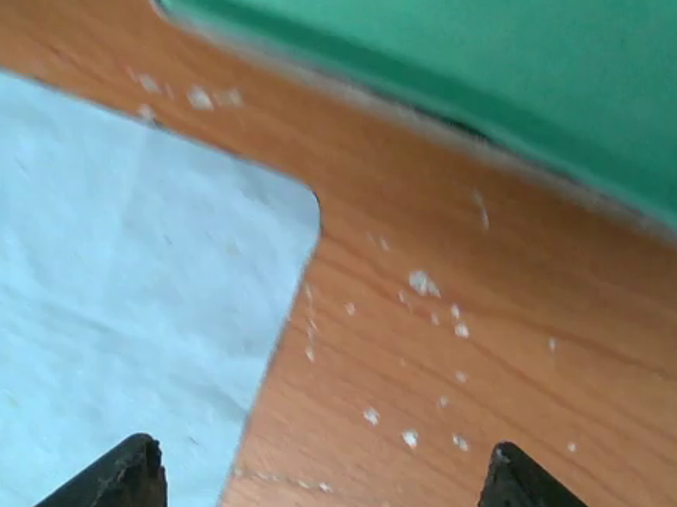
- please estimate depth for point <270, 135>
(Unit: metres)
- I'd say 0.171 m.
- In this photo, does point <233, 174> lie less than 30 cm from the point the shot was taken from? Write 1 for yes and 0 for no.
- 1
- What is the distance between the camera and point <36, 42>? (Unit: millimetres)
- Roughly 177 mm from the viewpoint.
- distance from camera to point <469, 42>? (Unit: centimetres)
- Looks like 16.2 cm.
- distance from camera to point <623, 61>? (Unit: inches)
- The depth is 6.2 in.
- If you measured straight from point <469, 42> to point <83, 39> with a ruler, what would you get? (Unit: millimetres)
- That's roughly 111 mm.
